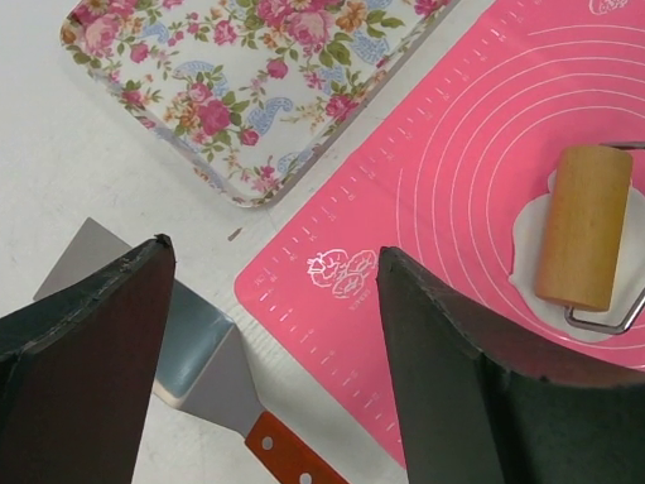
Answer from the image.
Prompt: A person faces the camera. To push the wooden roller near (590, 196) toward the orange handle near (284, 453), which way should they slide it, their right or left?
Response: right

Prompt: Seen from the camera, does reaching the wooden roller from its right put the hand between the orange handle and the wooden roller?
Response: no

